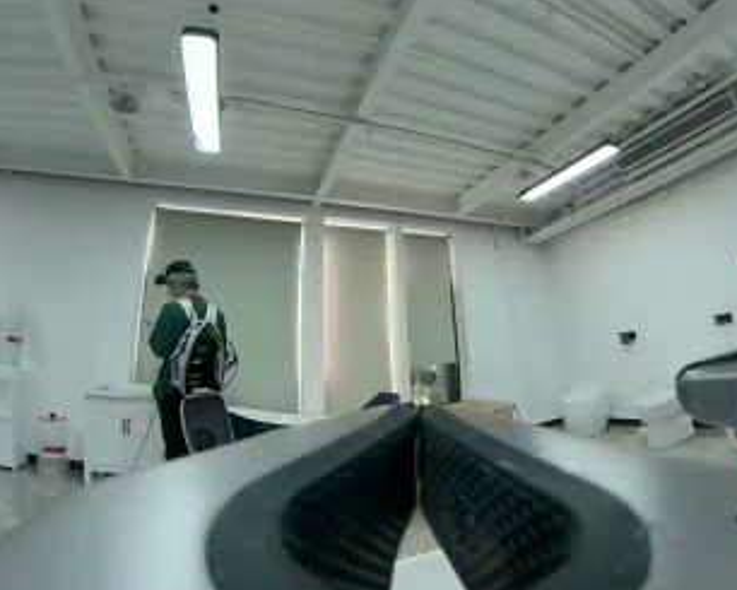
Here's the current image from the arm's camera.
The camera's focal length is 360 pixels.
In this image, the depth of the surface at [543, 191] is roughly 11.0 feet.
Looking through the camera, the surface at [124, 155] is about 9.9 feet away.
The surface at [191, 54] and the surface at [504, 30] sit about 6.2 feet from each other.
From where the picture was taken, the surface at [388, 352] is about 14.1 feet away.
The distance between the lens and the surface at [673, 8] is 4.4 feet.
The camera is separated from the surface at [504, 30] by 5.9 feet.
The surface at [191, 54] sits 5.3 feet from the camera.
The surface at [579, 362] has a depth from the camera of 14.8 feet.
